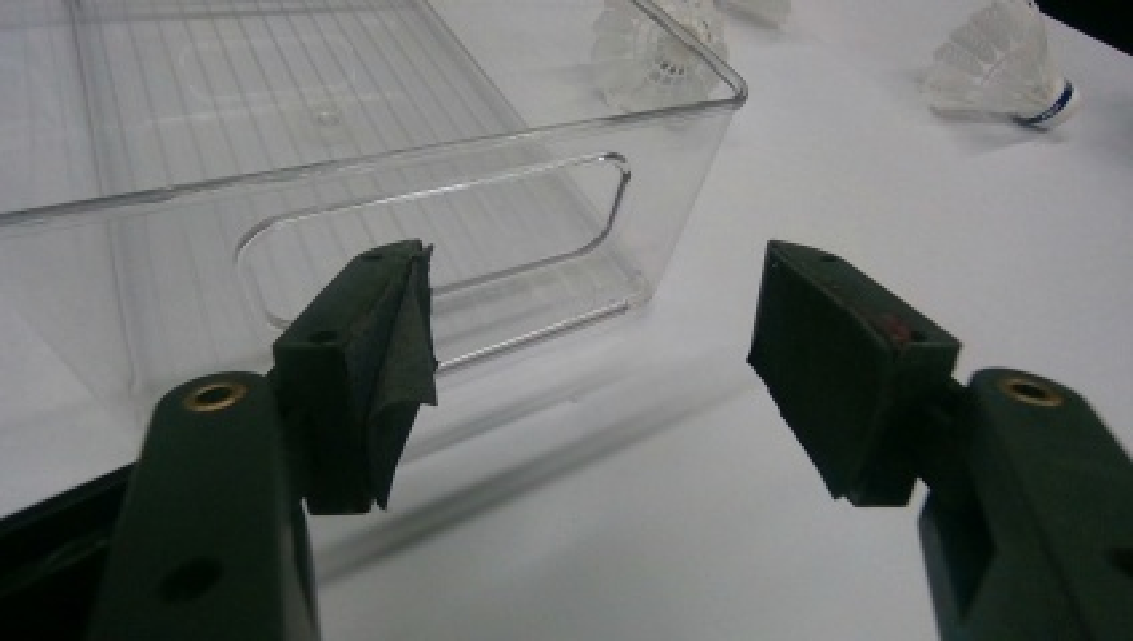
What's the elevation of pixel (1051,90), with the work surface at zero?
2.5cm
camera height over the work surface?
14.7cm
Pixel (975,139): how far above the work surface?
0.0cm
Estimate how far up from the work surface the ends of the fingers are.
6.8cm
